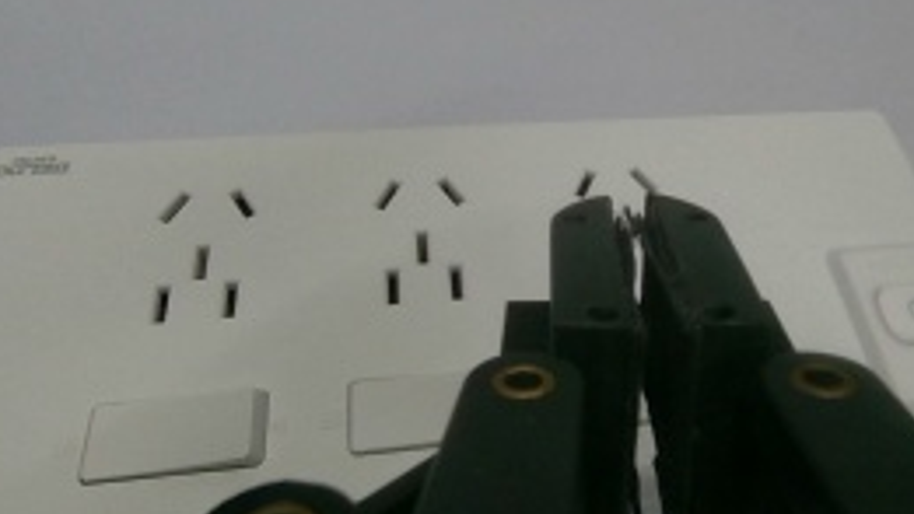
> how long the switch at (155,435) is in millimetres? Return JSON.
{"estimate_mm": 30}
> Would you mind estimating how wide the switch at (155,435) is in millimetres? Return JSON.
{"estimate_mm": 13}
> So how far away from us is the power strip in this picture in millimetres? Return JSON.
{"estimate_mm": 145}
